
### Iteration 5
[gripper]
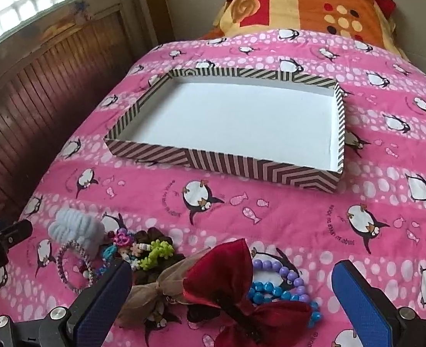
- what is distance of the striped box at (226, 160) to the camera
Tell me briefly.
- The depth is 268 mm.
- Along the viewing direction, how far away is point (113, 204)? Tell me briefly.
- I'd estimate 291 mm.
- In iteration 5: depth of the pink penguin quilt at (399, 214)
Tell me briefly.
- The camera is 211 mm from the pink penguin quilt at (399, 214).

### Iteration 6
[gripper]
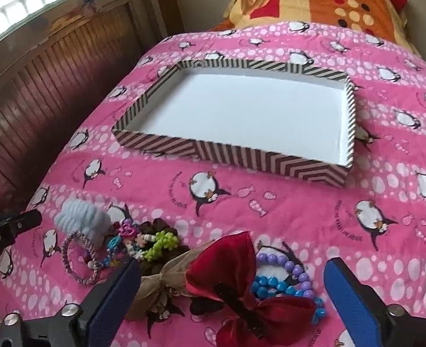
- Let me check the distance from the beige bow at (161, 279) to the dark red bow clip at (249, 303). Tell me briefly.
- Around 79 mm, point to point.
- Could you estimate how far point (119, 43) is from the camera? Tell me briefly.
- Roughly 639 mm.
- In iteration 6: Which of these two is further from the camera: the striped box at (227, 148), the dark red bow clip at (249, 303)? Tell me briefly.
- That's the striped box.
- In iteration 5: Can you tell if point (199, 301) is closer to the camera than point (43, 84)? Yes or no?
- Yes

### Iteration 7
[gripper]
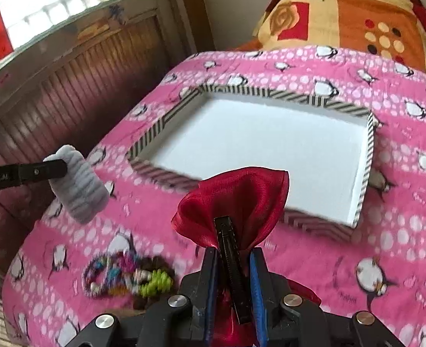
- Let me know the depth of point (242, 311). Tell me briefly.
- 97 mm from the camera.
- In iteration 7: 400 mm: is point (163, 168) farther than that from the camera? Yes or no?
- No
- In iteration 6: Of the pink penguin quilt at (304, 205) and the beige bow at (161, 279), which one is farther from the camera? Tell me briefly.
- The pink penguin quilt is the more distant one.
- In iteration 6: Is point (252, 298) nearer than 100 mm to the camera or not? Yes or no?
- No
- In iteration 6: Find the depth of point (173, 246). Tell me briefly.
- Estimated at 205 mm.
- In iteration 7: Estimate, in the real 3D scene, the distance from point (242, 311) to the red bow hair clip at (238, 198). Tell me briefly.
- Around 57 mm.
